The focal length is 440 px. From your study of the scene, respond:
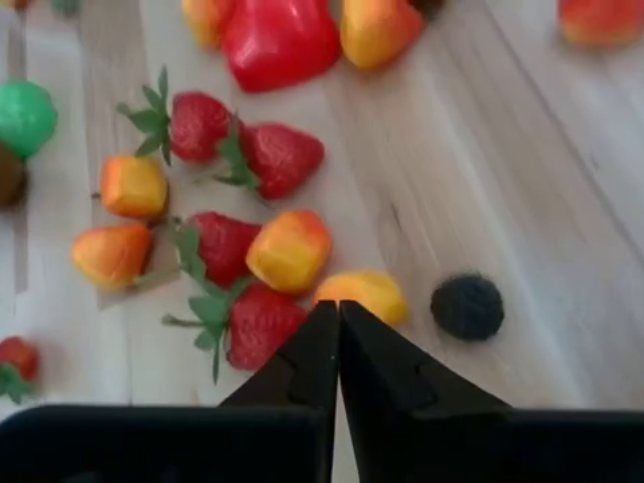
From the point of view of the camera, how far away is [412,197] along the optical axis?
0.173 m

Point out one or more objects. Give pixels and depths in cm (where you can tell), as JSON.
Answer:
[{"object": "black berry", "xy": [467, 307], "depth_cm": 13.7}, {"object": "yellow-orange fruit", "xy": [362, 291]}, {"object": "strawberry", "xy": [259, 326], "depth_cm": 14.8}]

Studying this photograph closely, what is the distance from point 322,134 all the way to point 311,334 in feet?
0.420

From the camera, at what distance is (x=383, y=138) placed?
184 mm

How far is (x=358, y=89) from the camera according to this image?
0.195 metres

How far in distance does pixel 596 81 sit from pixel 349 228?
0.347 ft

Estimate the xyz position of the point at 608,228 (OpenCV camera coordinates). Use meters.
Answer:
(0.095, -0.004, 0.149)

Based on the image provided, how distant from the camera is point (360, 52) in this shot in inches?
7.08

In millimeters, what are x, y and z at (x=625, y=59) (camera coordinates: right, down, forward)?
(111, -67, 165)

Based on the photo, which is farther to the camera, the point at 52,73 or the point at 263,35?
the point at 52,73

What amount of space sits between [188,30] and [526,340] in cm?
22.7

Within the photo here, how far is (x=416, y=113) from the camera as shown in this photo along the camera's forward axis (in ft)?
0.600

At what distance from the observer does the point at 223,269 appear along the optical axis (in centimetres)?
16.2

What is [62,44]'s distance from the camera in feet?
0.887

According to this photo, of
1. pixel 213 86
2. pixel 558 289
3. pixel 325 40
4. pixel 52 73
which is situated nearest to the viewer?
pixel 558 289

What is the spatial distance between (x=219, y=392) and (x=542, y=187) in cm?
14.5

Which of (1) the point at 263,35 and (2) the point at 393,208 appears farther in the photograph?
(1) the point at 263,35

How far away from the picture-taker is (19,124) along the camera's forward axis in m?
0.237
